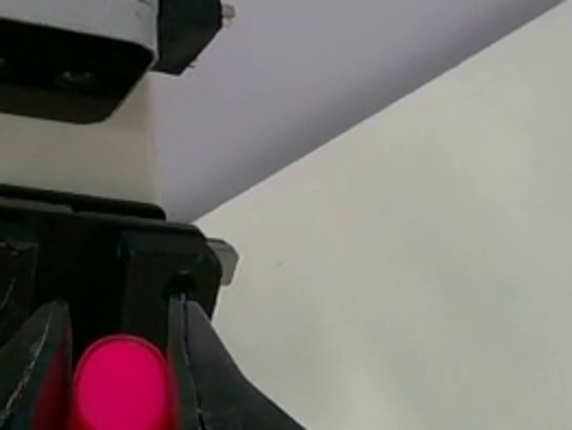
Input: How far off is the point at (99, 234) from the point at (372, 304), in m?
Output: It's about 0.321 m.
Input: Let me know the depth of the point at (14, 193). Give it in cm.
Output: The depth is 18.3 cm.
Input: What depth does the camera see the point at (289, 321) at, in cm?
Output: Close to 51.2 cm.
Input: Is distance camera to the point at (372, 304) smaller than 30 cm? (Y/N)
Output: N
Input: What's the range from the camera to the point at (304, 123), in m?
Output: Depth: 0.697 m.
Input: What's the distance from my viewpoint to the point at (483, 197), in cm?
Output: It's roughly 51.1 cm from the lens.
